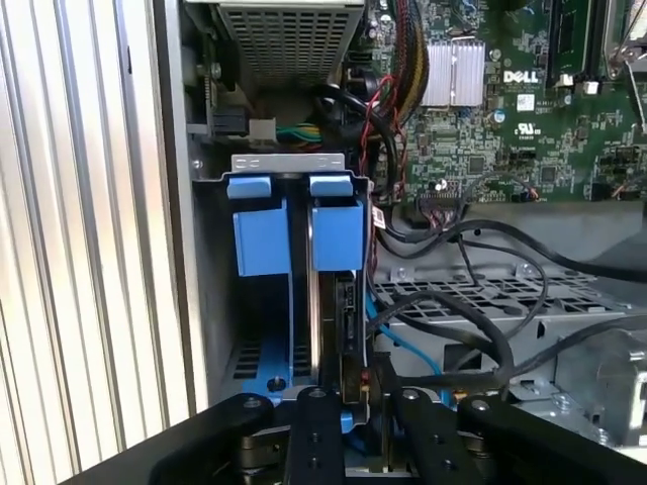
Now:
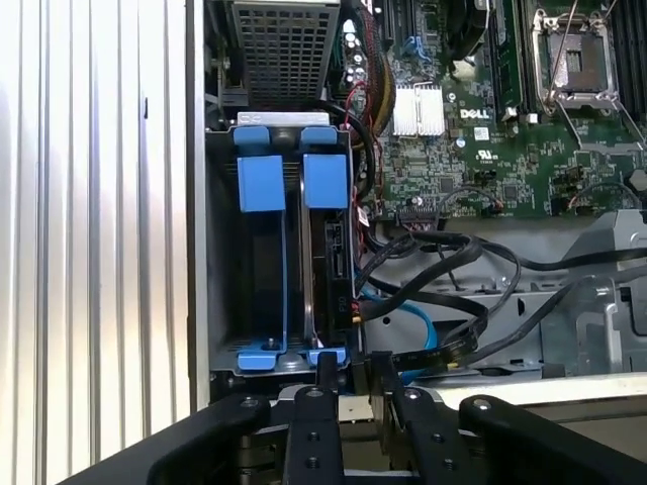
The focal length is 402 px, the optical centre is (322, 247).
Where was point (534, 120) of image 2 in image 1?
[592, 91]
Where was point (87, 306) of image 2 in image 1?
[89, 288]
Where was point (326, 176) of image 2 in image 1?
[338, 233]
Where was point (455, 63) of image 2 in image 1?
[506, 12]
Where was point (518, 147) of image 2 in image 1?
[566, 118]
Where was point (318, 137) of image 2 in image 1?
[331, 190]
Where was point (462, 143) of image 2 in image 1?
[501, 118]
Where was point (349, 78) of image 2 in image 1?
[372, 32]
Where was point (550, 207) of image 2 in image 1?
[590, 192]
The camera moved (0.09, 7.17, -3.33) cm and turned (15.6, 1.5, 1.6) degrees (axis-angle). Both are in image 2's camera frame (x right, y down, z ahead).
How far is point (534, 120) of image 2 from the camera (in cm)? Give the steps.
Same point in image 1: (592, 91)
Lens distortion: small
With the camera's turn undone = (592, 91) rotated by (-15.6, -1.5, -1.6) degrees = (558, 202)
Disparity in y = 202 - 120 = 82 px
Pixels from centre = 202 - 247 = -45 px
Depth = (focal length * move down - pixels from centre * move ahead) / disparity = (402 * 7.17 - (-45) * (-3.33)) / 82 = (2882.34 - 149.85) / 82 = 2732.49 / 82 = 33.3 cm
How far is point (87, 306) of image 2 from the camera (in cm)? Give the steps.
Same point in image 1: (89, 288)
Lens distortion: small
With the camera's turn undone = (89, 288) rotated by (-15.6, -1.5, -1.6) degrees = (60, 414)
Disparity in y = 414 - 306 = 108 px
Pixels from centre = 414 - 247 = 167 px
Depth = (focal length * move down - pixels from centre * move ahead) / disparity = (402 * 7.17 - 167 * (-3.33)) / 108 = (2882.34 - (-556.11)) / 108 = 3438.45 / 108 = 31.8 cm
